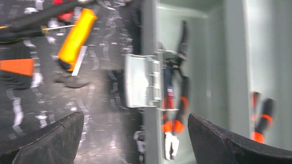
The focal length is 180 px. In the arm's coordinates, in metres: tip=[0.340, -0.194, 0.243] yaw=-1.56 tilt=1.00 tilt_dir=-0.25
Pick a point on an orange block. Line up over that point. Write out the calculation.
Orange block: pixel (16, 65)
Where the gripper would land: (93, 111)
Offset right in the image: about -0.136 m
Offset up in the image: about 0.080 m
Image right, in the arm's axes = (cos(yaw), sin(yaw)) = (cos(-1.56), sin(-1.56)) = (0.011, -1.000)
Image up, in the arm's axes = (-sin(yaw), cos(yaw)) = (1.000, 0.011)
Move = offset right * image right + offset up * image up = -0.136 * (0.011, -1.000) + 0.080 * (1.000, 0.011) = (0.079, 0.137) m
Target = tip + move = (0.340, -0.194) + (0.079, 0.137) = (0.419, -0.057) m
Distance to move = sqrt(0.079^2 + 0.137^2) = 0.158 m
Lined up before moving (within 0.02 m)? 0.158 >= 0.02, so no
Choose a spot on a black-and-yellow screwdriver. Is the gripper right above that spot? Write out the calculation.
Black-and-yellow screwdriver: pixel (16, 30)
Where the gripper would land: (93, 111)
Offset right in the image: about -0.135 m
Offset up in the image: about 0.135 m
Image right, in the arm's axes = (cos(yaw), sin(yaw)) = (cos(-1.56), sin(-1.56)) = (0.011, -1.000)
Image up, in the arm's axes = (-sin(yaw), cos(yaw)) = (1.000, 0.011)
Move = offset right * image right + offset up * image up = -0.135 * (0.011, -1.000) + 0.135 * (1.000, 0.011) = (0.134, 0.136) m
Target = tip + move = (0.340, -0.194) + (0.134, 0.136) = (0.474, -0.058) m
Distance to move = sqrt(0.134^2 + 0.136^2) = 0.191 m
Lined up (within 0.02 m)? 0.191 >= 0.02, so no
